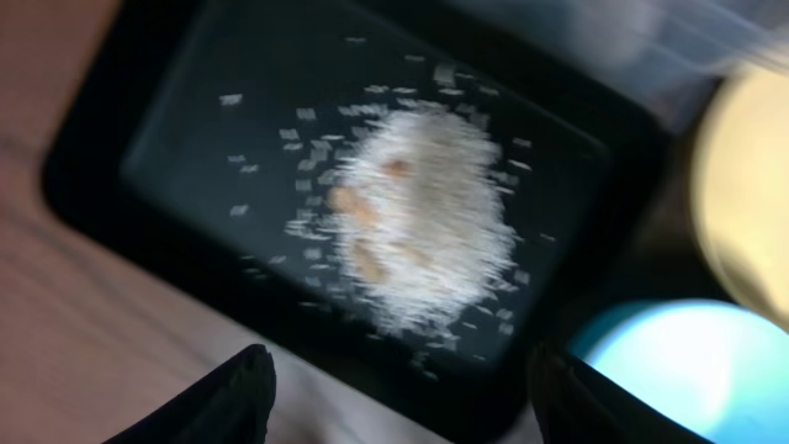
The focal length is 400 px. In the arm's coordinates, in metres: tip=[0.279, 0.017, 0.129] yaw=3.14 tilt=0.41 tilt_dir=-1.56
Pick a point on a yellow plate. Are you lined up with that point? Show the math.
Yellow plate: pixel (741, 158)
Where the gripper would land: (397, 272)
Error right in the image ≈ 0.190 m
Error up in the image ≈ 0.065 m
Image right, in the arm's axes = (cos(yaw), sin(yaw)) = (cos(3.14), sin(3.14)) = (-1.000, 0.002)
Image up, in the arm's axes = (-sin(yaw), cos(yaw)) = (-0.002, -1.000)
Move = error right × image right + error up × image up = 0.190 × (-1.000, 0.002) + 0.065 × (-0.002, -1.000) = (-0.190, -0.065) m
Goal = tip + move = (0.279, 0.017) + (-0.190, -0.065) = (0.089, -0.048) m
Length of the move = √((-0.190)² + (-0.065)²) = 0.201 m
Lined up (within 0.02 m)? 0.201 ≥ 0.02, so no
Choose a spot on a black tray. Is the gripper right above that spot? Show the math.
Black tray: pixel (143, 183)
Where the gripper would land: (397, 272)
Error right in the image ≈ -0.149 m
Error up in the image ≈ 0.049 m
Image right, in the arm's axes = (cos(yaw), sin(yaw)) = (cos(3.14), sin(3.14)) = (-1.000, 0.002)
Image up, in the arm's axes = (-sin(yaw), cos(yaw)) = (-0.002, -1.000)
Move = error right × image right + error up × image up = -0.149 × (-1.000, 0.002) + 0.049 × (-0.002, -1.000) = (0.149, -0.049) m
Goal = tip + move = (0.279, 0.017) + (0.149, -0.049) = (0.428, -0.032) m
Length of the move = √(0.149² + (-0.049)²) = 0.157 m
Lined up (within 0.02 m)? 0.157 ≥ 0.02, so no
